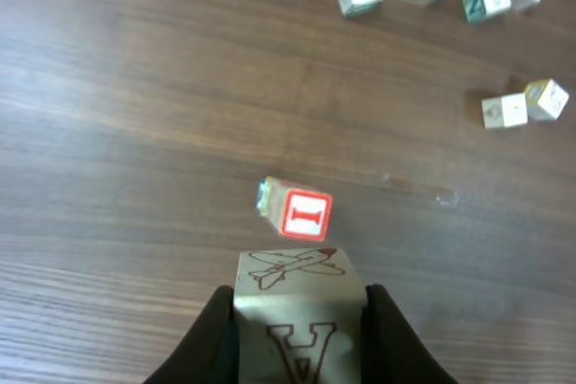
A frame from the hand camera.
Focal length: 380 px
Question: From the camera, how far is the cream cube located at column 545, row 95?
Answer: 0.387 meters

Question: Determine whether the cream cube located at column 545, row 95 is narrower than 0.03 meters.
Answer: No

